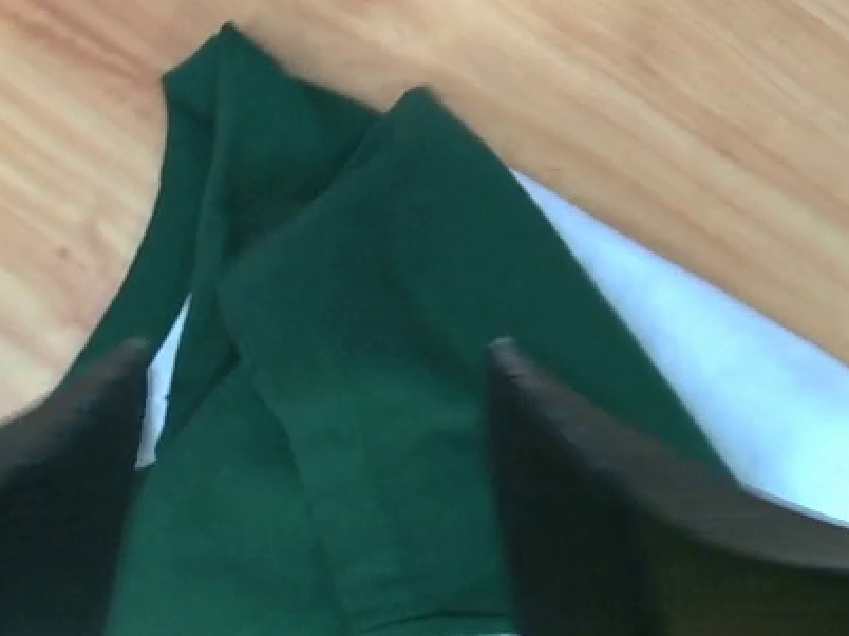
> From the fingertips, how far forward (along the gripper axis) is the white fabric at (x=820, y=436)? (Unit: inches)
Close to 2.2 inches.
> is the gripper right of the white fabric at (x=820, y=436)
no
